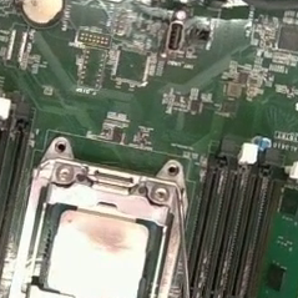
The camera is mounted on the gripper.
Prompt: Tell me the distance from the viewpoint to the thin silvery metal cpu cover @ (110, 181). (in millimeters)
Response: 235

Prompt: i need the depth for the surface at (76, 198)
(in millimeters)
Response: 231

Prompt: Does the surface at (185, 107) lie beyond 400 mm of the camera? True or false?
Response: False.

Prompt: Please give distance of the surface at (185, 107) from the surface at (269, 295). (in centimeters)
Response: 9.4

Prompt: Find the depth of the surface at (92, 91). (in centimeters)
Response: 24.0

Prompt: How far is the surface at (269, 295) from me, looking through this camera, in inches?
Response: 9.3

